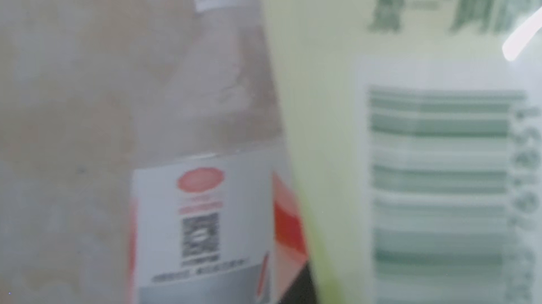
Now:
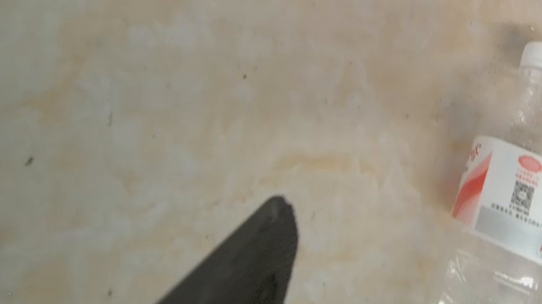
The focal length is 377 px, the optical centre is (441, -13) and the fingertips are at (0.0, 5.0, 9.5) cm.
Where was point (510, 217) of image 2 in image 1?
[188, 280]
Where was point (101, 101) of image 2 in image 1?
out of view
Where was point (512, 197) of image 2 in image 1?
[183, 248]
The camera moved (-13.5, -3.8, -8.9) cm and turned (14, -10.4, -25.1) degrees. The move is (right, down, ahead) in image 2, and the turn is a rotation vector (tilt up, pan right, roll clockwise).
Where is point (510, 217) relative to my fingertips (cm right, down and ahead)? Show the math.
Same point in image 1: (188, 280)
Lens distortion: small
Corrected for the turn = (188, 280) rotated by (-14, 10.4, 25.1) degrees = (118, 258)
Shift in x = 118 - 510 = -392 px
Pixels from centre = 118 - 441 = -323 px
Depth = (focal length · move right - pixels from centre · move ahead) / shift = (377 · (-13.5) - (-323) · (-8.9)) / (-392) = (-5089.5 - 2874.7) / (-392) = -7964.2 / (-392) = 20.3 cm
Right of the camera ≈ 3.7 cm
Down from the camera ≈ 11.6 cm
Offset = (right, down, depth) - fingertips = (3.7, 11.6, 20.3) - (0.0, 5.0, 9.5) = (3.7, 6.6, 10.8) cm
Between the fingers? no
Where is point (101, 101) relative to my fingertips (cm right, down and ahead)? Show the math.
Same point in image 1: out of view, so can't triangulate
Depth ≈ 23.4 cm
Right of the camera ≈ -21.2 cm
Down from the camera ≈ 6.6 cm
Offset = (right, down, depth) - fingertips = (-21.2, 6.6, 23.4) - (0.0, 5.0, 9.5) = (-21.2, 1.6, 13.9) cm
Between the fingers? no
